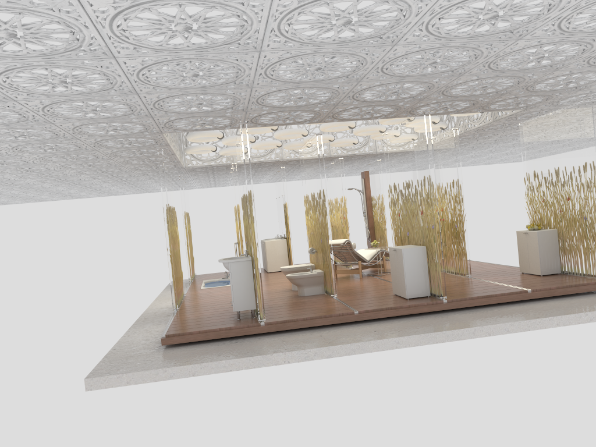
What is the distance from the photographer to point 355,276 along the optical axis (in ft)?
34.6

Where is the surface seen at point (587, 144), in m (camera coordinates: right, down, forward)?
(4.21, -1.16, 7.51)

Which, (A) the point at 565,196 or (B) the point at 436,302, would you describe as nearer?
(B) the point at 436,302

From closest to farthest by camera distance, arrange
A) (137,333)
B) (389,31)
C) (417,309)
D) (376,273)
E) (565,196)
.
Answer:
(389,31) < (417,309) < (137,333) < (565,196) < (376,273)

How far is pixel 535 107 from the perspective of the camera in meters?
8.80

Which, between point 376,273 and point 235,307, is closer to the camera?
point 235,307

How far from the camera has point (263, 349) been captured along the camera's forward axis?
5.93 m

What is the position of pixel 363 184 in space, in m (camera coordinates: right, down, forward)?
(1.79, -1.06, 14.09)

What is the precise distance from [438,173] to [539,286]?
3.05 m

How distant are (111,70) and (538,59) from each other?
4488 millimetres

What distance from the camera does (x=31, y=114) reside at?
5998 millimetres

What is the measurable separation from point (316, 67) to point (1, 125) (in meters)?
4.07

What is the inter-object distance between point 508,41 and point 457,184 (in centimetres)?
424

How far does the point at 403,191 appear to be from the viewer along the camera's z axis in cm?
810

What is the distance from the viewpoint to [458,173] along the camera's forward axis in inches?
356

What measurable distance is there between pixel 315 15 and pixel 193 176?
37.6 feet

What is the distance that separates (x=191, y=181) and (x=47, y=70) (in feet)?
39.3

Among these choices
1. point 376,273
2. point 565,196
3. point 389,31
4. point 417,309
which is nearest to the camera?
point 389,31

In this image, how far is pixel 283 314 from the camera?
7.15 m

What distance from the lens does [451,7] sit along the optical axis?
3.95 m

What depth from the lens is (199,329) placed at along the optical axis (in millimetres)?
6636

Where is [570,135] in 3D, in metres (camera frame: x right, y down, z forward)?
(4.14, -1.34, 7.86)

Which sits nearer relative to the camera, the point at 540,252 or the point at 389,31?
the point at 389,31
